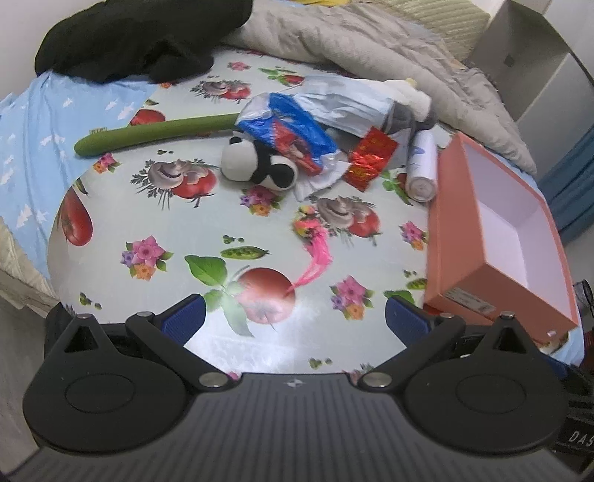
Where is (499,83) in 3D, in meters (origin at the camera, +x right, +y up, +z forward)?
(1.644, 1.209, 1.552)

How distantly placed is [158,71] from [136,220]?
354 mm

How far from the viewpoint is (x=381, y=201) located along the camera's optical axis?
45.3cm

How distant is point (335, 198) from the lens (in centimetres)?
42.3

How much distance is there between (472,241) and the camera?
0.307 m

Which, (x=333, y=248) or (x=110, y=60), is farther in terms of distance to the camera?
(x=110, y=60)

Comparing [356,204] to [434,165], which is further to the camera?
[434,165]

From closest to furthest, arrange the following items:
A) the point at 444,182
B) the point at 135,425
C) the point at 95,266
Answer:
the point at 135,425
the point at 95,266
the point at 444,182

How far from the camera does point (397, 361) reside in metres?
0.067

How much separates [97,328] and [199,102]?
499 mm

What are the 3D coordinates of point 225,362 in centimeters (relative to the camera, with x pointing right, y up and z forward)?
(-7.2, -13.2, 25.5)

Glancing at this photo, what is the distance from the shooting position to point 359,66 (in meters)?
0.644

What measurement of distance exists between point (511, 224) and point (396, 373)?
28.39 inches

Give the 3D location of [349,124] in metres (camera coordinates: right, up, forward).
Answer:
(0.088, 0.179, 0.429)

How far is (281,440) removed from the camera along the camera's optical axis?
4.2cm

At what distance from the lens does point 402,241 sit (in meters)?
0.415

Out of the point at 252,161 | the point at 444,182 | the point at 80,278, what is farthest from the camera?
the point at 444,182

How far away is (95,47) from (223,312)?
24.90 inches

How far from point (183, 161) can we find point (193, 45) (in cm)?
31.7

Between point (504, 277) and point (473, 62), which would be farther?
point (473, 62)

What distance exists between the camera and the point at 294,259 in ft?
1.132

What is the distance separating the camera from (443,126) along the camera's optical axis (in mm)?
718

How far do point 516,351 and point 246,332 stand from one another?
0.258m
